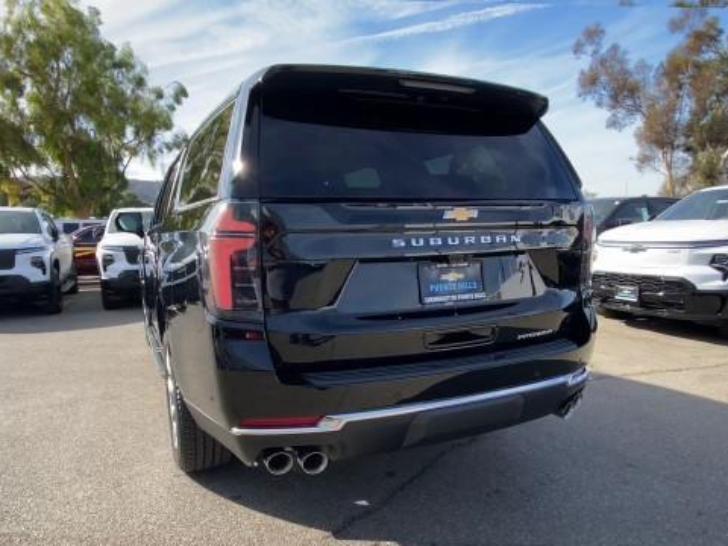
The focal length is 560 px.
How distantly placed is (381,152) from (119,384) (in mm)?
3435

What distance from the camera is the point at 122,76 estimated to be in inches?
1105

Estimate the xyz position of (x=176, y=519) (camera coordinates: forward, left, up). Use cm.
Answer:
(259, 86, -114)

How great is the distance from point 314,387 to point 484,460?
5.19ft

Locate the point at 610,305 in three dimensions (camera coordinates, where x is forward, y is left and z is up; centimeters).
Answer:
(652, -286, -38)

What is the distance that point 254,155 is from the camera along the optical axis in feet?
6.91

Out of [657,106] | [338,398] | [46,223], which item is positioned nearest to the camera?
[338,398]

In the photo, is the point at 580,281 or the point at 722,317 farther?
the point at 722,317

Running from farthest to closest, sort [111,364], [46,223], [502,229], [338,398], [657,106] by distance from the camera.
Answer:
[657,106] → [46,223] → [111,364] → [502,229] → [338,398]

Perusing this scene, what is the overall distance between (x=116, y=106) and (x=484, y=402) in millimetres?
29205

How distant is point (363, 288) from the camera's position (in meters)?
2.12

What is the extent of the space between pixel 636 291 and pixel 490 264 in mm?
4483

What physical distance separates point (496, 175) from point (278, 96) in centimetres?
104

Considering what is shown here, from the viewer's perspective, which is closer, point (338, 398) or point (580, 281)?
point (338, 398)

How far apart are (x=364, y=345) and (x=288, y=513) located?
1.07m

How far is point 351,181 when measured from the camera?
221cm

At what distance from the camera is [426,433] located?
2.20 metres

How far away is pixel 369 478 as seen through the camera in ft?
9.77

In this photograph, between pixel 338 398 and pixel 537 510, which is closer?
pixel 338 398

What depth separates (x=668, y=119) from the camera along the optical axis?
31950 millimetres

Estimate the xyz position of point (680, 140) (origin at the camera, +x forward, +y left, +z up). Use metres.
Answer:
(32.36, -18.21, 7.64)

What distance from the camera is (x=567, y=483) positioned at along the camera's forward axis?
2925 millimetres

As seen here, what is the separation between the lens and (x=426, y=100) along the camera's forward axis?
2.47 meters
